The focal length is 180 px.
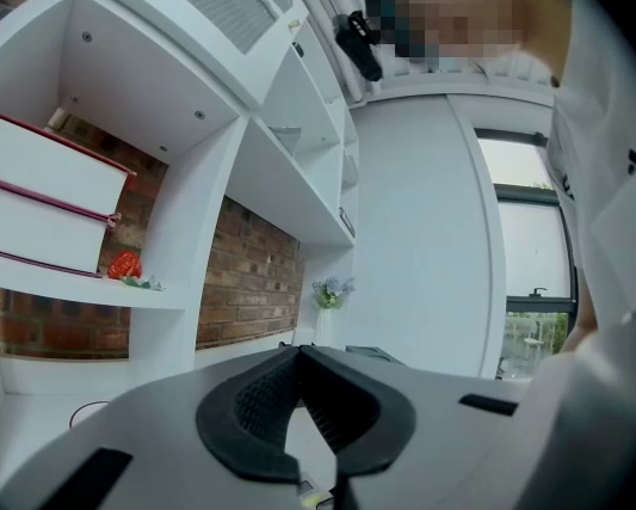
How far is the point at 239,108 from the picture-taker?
0.186 metres

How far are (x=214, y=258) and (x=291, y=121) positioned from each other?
1.729ft

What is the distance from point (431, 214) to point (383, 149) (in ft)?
1.976

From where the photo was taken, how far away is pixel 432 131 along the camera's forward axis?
110.4cm

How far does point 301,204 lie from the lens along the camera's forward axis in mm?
485

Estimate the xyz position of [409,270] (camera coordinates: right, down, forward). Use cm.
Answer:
(52.7, 8.5, 98.5)

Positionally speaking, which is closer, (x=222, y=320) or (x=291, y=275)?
(x=222, y=320)

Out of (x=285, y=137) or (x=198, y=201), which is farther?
(x=285, y=137)

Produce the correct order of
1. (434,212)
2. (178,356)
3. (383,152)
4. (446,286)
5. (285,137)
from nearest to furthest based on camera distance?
(178,356), (285,137), (446,286), (434,212), (383,152)

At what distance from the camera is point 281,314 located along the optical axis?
830 millimetres

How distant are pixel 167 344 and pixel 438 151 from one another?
5.245ft

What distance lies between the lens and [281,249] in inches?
32.20

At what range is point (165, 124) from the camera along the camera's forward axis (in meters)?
0.179

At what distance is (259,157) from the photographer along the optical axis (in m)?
0.301

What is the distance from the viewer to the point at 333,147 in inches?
24.70

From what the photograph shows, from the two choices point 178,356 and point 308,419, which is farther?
point 308,419

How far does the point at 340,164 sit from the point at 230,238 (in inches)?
18.23

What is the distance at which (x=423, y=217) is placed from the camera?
102.1cm

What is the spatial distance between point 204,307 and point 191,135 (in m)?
0.450

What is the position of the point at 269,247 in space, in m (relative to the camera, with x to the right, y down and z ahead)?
(-0.205, -0.031, 0.737)

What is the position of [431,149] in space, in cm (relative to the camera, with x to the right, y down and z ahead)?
(81.1, -73.6, 108.3)

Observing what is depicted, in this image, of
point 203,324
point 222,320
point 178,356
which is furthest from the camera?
point 222,320

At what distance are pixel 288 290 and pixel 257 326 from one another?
257mm
